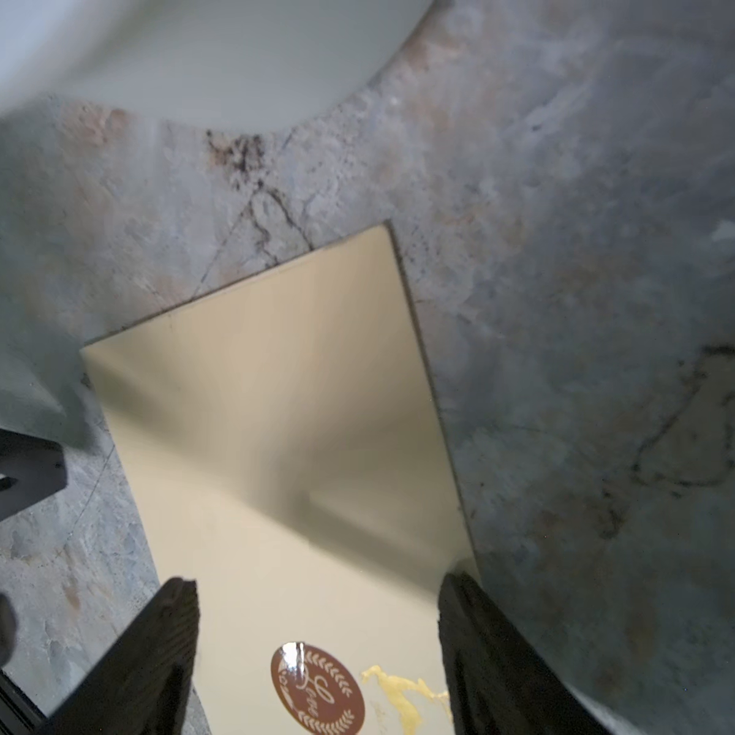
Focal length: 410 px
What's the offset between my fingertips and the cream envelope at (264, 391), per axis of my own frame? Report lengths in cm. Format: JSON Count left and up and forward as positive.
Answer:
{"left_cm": 1.2, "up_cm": 3.5, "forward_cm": 2.8}
